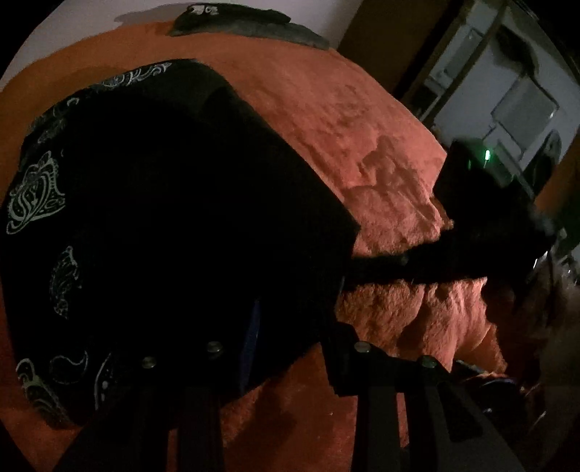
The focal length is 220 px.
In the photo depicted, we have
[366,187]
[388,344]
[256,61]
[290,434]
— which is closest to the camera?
[290,434]

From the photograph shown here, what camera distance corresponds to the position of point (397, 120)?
1.173 ft

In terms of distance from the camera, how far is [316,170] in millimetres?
204

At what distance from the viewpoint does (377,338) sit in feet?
0.47

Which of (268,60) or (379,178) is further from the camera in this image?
(268,60)

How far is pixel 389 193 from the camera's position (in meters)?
0.23

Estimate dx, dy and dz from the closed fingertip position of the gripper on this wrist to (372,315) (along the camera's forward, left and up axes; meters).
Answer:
(0.020, -0.062, -0.017)

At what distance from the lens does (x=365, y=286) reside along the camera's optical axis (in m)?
0.16

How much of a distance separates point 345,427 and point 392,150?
33.2cm

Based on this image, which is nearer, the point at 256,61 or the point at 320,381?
the point at 320,381

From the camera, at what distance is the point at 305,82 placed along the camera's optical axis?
0.989 ft

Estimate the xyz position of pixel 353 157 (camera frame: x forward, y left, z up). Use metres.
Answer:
(0.237, -0.077, 0.101)

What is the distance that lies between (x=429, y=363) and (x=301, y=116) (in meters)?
0.27

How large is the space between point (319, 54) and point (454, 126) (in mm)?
1891

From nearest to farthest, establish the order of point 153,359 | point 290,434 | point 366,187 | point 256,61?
point 153,359, point 290,434, point 366,187, point 256,61

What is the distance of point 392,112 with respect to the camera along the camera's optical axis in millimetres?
371

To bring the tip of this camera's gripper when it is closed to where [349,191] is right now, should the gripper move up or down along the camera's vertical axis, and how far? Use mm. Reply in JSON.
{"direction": "up", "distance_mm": 86}

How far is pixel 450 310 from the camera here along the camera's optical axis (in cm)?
17.9

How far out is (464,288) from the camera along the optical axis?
0.670 feet

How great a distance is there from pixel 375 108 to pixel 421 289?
350 millimetres

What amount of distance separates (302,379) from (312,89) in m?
0.38

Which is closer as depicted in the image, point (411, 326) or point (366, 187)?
point (411, 326)

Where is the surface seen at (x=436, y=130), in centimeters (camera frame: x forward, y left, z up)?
(154.2, -139.1, 107.1)

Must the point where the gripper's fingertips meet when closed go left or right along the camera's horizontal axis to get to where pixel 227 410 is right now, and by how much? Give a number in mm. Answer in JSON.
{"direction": "left", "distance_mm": 34}

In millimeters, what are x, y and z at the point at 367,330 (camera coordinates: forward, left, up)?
(144, -57, -61)

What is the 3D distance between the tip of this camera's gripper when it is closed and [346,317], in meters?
0.04

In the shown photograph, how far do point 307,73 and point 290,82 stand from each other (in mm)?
90
